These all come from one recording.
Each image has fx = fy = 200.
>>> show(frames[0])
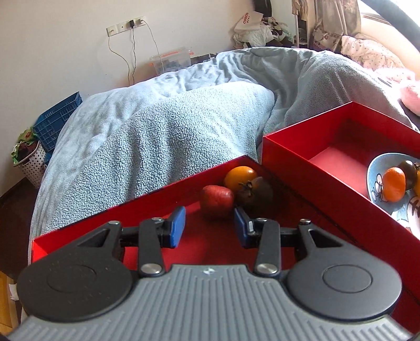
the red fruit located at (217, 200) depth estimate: 154 mm
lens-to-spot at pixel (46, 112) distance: 1207 mm
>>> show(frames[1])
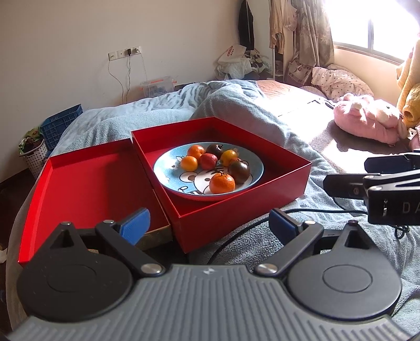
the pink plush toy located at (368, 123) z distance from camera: 627 mm
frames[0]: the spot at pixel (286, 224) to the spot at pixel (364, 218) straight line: 74 mm
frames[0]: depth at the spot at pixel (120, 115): 529 mm
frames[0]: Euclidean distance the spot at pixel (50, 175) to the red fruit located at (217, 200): 521 mm
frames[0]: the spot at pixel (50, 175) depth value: 416 mm
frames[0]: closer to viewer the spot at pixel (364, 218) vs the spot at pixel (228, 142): the spot at pixel (364, 218)
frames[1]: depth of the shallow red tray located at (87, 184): 359 mm
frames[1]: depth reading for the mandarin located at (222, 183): 311 mm
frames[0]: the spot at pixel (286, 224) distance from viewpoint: 161 mm
